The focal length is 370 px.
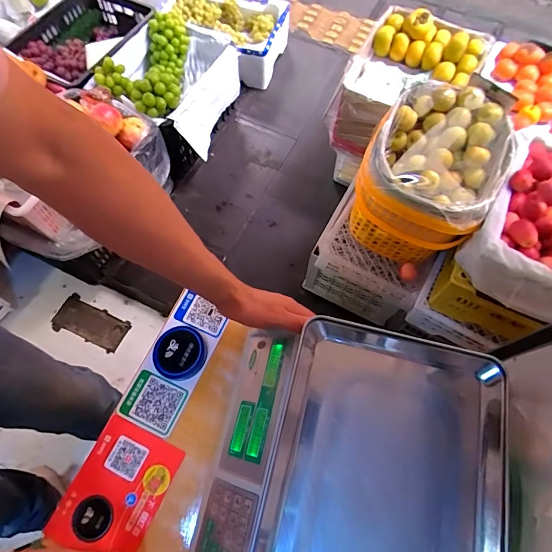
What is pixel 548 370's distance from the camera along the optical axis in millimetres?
416

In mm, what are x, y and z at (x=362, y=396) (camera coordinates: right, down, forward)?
(139, 195, 600)

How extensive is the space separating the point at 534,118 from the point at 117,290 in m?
1.373

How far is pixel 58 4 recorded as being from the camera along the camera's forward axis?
1.456 metres

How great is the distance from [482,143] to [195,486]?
0.877 metres

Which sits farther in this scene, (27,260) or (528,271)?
(27,260)

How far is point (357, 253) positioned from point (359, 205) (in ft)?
0.548

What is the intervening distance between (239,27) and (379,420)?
5.783ft

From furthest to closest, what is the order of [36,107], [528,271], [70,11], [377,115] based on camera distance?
[70,11]
[377,115]
[528,271]
[36,107]

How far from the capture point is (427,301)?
0.885 meters

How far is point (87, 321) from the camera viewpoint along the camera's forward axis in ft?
4.098

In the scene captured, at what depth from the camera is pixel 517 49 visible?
1.083 meters

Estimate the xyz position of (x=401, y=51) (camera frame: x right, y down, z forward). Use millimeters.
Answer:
(388, -693, 1167)

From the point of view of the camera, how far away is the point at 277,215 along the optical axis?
1.365 m

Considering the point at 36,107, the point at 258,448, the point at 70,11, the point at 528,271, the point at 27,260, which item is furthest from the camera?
the point at 70,11

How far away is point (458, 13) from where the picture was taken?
205.8 cm

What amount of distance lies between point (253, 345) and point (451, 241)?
52.7 cm

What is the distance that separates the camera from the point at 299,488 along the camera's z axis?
609 millimetres

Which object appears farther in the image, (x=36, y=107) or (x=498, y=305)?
(x=498, y=305)

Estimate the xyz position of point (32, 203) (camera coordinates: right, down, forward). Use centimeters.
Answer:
(-52.5, -15.5, 80.1)

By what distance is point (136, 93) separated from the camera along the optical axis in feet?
3.725

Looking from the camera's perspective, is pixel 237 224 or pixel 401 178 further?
pixel 237 224

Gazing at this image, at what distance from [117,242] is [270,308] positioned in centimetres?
18.6
